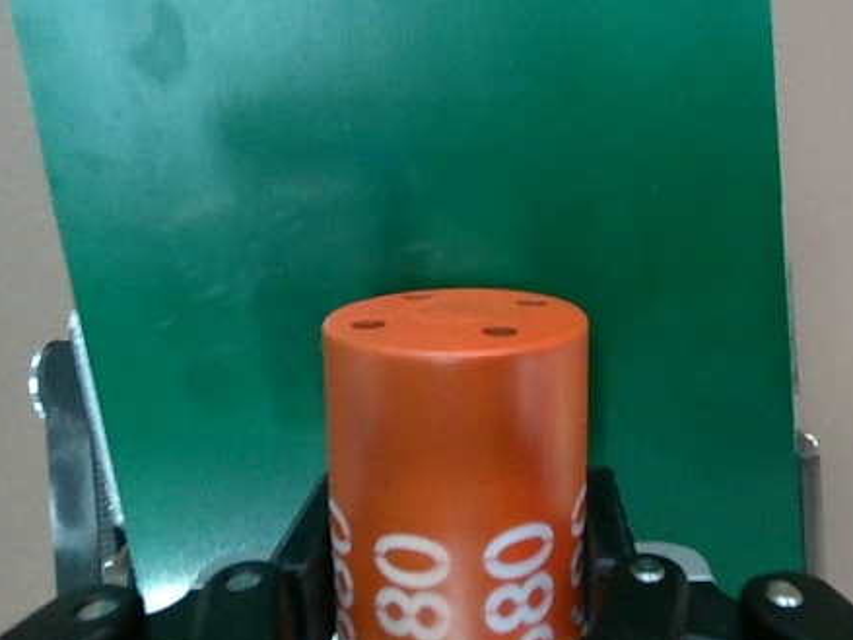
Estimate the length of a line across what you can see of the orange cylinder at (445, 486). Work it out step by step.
Physical size ≈ 3.9 cm
Edge pixels: (331, 486), (583, 486)
Size in the image = 583 − 331 = 252 px
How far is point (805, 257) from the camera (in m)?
0.241
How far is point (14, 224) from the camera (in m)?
0.209
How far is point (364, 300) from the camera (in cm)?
13.9
